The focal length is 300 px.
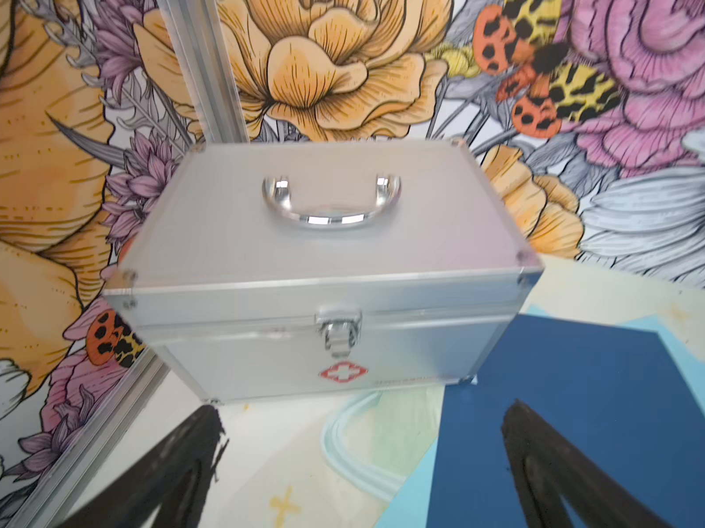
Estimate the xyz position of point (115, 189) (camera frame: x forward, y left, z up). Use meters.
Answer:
(0.288, 0.222, 0.066)

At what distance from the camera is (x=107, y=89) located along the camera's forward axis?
0.263 meters

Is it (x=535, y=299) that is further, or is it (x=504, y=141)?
(x=535, y=299)

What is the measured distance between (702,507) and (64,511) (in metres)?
0.497

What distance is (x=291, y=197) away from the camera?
213 millimetres

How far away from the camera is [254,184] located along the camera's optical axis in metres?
0.226

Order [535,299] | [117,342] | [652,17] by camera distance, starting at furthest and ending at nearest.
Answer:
[535,299] > [117,342] > [652,17]

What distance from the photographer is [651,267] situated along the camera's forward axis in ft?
1.194

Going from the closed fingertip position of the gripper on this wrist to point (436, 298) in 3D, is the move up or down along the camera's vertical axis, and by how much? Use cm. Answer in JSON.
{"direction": "up", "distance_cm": 2.8}

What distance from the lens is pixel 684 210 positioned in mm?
305

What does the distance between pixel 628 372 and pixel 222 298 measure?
1.267ft

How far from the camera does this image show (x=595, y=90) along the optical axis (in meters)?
0.259

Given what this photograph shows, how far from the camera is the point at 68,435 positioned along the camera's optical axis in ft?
0.944

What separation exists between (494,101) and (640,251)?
264mm

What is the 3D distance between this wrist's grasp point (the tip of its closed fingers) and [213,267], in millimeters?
124

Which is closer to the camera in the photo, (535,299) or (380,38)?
(380,38)

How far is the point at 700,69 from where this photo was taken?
0.229m

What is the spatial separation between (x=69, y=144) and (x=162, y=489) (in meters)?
0.286

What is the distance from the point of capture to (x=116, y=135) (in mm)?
278

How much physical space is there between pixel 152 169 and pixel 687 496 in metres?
0.555

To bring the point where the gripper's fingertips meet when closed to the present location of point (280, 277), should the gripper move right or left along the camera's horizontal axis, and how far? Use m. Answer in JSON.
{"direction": "left", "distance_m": 0.045}

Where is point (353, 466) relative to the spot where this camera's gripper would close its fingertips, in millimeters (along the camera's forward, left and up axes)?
(151, 4, -108)

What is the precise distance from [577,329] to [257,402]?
1.140 ft

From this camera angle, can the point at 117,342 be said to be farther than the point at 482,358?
Yes

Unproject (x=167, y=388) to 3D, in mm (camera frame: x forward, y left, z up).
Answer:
(291, 173, -109)

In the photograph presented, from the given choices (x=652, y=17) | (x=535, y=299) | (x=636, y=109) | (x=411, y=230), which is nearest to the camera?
(x=411, y=230)

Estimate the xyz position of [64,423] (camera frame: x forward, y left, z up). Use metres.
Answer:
(0.283, 0.257, -0.134)
